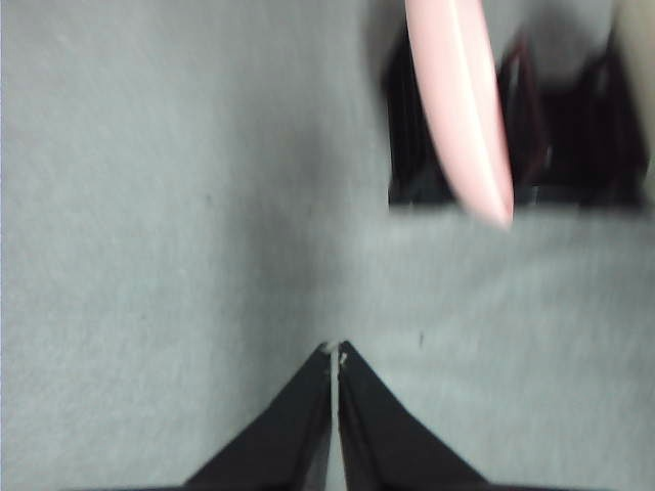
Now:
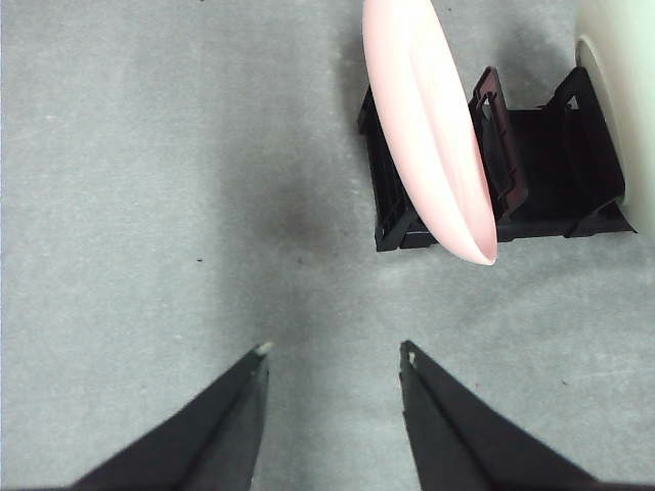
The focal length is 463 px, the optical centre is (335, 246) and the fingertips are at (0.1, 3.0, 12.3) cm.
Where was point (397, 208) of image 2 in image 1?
[416, 161]
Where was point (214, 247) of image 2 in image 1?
[224, 185]
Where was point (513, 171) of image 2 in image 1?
[536, 133]
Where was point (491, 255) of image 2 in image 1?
[510, 213]
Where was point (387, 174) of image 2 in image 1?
[407, 128]
